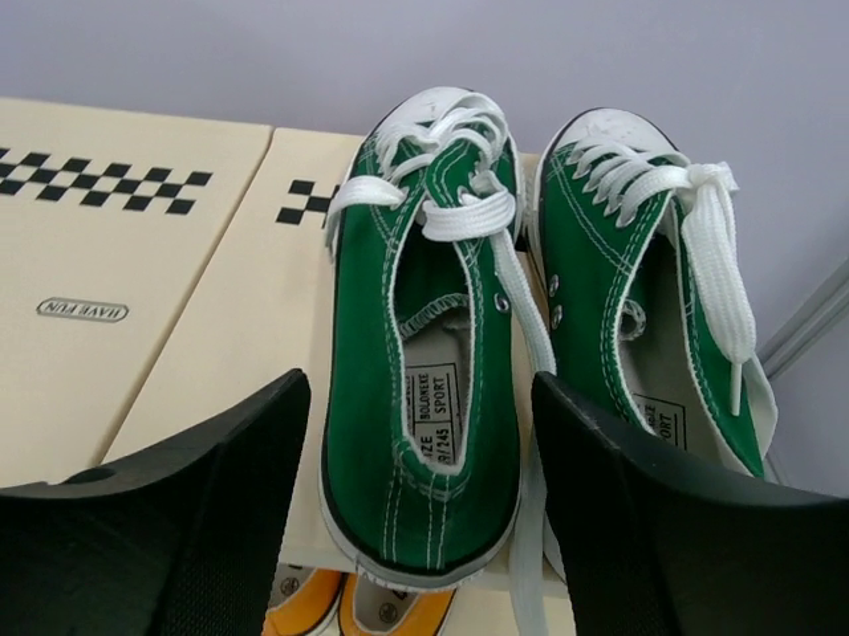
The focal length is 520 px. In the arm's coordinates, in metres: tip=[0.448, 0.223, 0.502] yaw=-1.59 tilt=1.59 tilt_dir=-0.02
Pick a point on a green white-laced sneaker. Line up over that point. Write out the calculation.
Green white-laced sneaker: pixel (405, 292)
Spot straight below the gripper: (416, 380)
Gap right in the image ~ -0.005 m
Gap up in the image ~ 0.033 m
Image right, in the arm's axes = (cos(yaw), sin(yaw)) = (cos(-1.59), sin(-1.59)) = (-0.019, -1.000)
Image up, in the arm's axes = (-sin(yaw), cos(yaw)) = (1.000, -0.019)
Move = gap right * image right + gap up * image up = -0.005 * (-0.019, -1.000) + 0.033 * (1.000, -0.019) = (0.033, 0.004) m
New position = tip + move = (0.448, 0.223) + (0.033, 0.004) = (0.481, 0.227) m
Length of the move = sqrt(0.033**2 + 0.004**2) = 0.033 m
Lined up to begin with (within 0.02 m)? 0.033 >= 0.02, so no
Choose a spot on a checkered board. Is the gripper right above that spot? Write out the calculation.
Checkered board: pixel (31, 175)
Spot straight below the gripper: (416, 380)
Gap right in the image ~ -0.217 m
Gap up in the image ~ 0.162 m
Image right, in the arm's axes = (cos(yaw), sin(yaw)) = (cos(-1.59), sin(-1.59)) = (-0.019, -1.000)
Image up, in the arm's axes = (-sin(yaw), cos(yaw)) = (1.000, -0.019)
Move = gap right * image right + gap up * image up = -0.217 * (-0.019, -1.000) + 0.162 * (1.000, -0.019) = (0.166, 0.214) m
New position = tip + move = (0.448, 0.223) + (0.166, 0.214) = (0.614, 0.437) m
Length of the move = sqrt(0.166**2 + 0.214**2) = 0.271 m
Lined up (within 0.02 m)? 0.271 >= 0.02, so no
